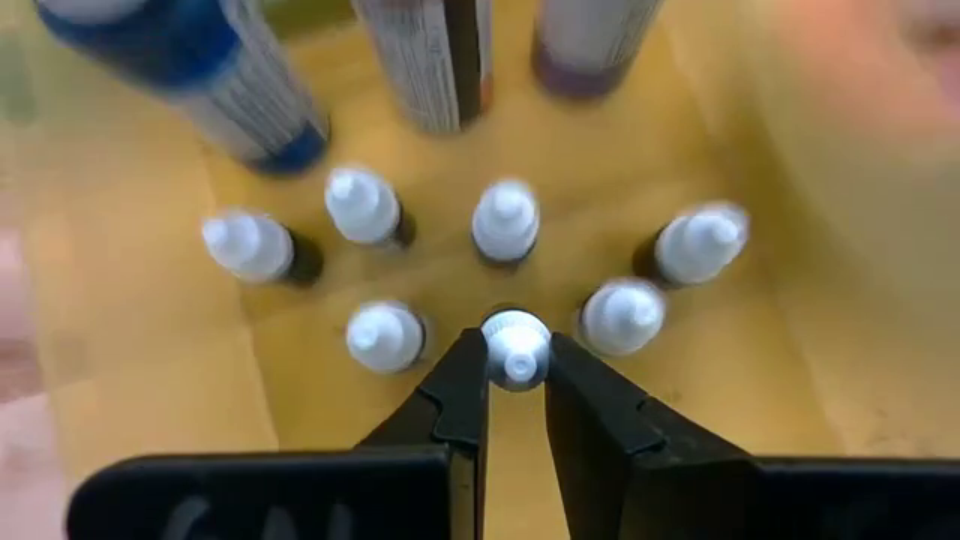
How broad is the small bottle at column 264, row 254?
About 1.8 cm
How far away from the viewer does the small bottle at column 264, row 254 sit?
About 12.4 cm
